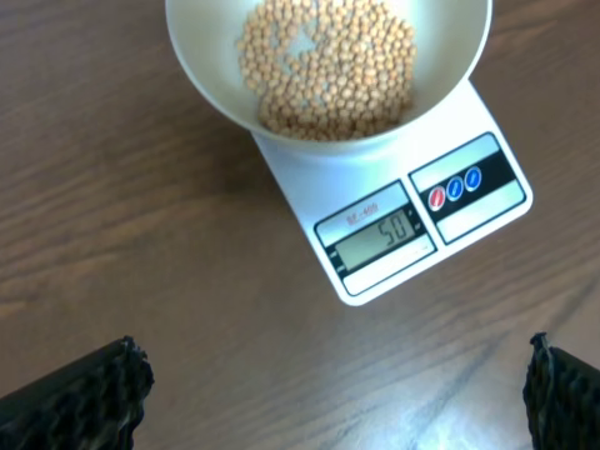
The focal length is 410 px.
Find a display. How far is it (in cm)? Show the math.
Pixel: (380, 236)
Edges: (341, 257), (409, 222)
Size in the image = sqrt((409 - 341)^2 + (257 - 222)^2) = 76 px
Actual size: about 5.1 cm
Depth = focal length * actual size / size in the image = 410 * 5.1 / 76 = 27.5 cm
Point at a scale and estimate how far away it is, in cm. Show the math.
Pixel: (394, 206)
Edges: (301, 224), (494, 121)
Size in the image = sqrt((494 - 301)^2 + (224 - 121)^2) = 219 px
Actual size: about 15.1 cm
Depth = focal length * actual size / size in the image = 410 * 15.1 / 219 = 28.3 cm
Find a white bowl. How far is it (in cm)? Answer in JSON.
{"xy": [450, 23], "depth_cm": 24.7}
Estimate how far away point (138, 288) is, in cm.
28.4
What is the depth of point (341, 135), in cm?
25.4
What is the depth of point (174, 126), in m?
0.302
